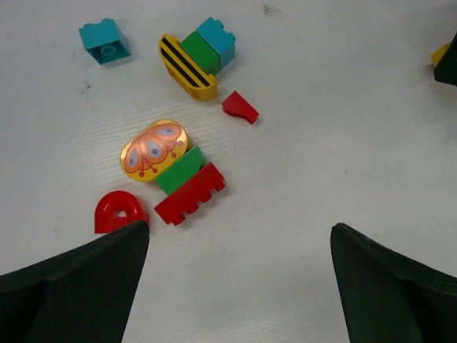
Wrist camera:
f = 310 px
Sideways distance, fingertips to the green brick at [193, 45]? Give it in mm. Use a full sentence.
Measured sideways from the fingers, the position of the green brick at [193, 45] is 44 mm to the left.
